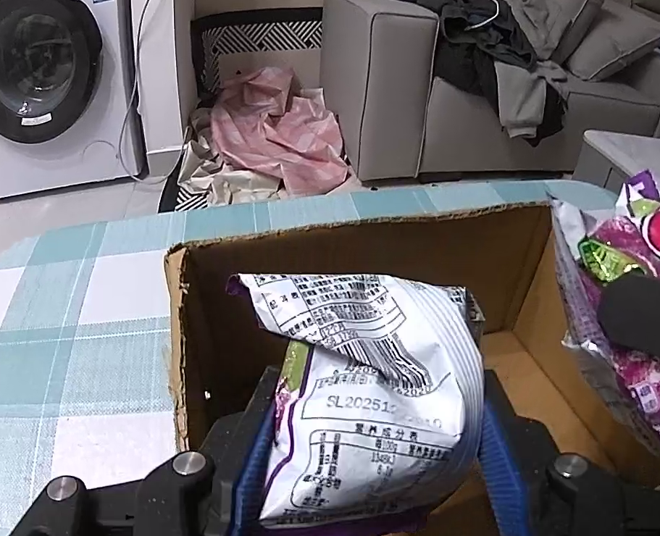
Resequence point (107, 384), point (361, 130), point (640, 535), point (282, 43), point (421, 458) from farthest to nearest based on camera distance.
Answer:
point (282, 43) > point (361, 130) > point (107, 384) > point (421, 458) > point (640, 535)

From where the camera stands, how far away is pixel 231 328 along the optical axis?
211 millimetres

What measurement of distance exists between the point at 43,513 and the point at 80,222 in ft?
4.31

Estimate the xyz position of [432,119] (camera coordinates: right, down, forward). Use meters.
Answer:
(0.278, -0.416, 1.173)

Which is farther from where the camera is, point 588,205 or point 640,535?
point 588,205

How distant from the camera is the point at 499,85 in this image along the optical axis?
42.63 inches

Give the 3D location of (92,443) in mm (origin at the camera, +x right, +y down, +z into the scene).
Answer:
(-135, 97, 211)

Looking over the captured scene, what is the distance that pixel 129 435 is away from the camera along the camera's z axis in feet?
0.71

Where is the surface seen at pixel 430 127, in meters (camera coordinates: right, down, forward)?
(0.277, -0.398, 1.191)

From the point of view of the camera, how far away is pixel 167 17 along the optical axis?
108.5cm

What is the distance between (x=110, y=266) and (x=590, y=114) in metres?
1.45

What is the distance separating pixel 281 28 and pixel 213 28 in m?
0.27

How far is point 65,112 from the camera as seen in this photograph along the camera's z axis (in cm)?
109.3

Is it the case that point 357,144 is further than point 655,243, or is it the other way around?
point 357,144

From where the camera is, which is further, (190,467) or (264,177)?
(264,177)

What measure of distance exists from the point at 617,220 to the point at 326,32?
1.65 metres

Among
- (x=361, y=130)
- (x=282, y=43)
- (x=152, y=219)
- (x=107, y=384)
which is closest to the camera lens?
(x=107, y=384)

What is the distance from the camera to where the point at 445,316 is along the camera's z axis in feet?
0.38

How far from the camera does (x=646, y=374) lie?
0.10m

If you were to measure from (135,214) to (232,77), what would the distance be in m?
0.79

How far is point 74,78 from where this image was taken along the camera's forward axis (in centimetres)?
104.5

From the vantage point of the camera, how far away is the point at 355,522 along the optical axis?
0.09m
